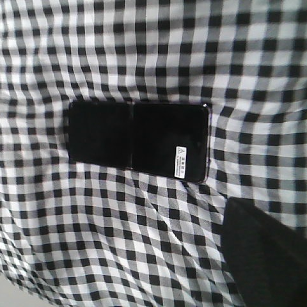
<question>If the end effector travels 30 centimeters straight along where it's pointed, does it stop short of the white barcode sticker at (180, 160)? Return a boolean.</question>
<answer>false</answer>
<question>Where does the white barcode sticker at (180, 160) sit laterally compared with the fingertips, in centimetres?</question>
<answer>right by 6.7</answer>
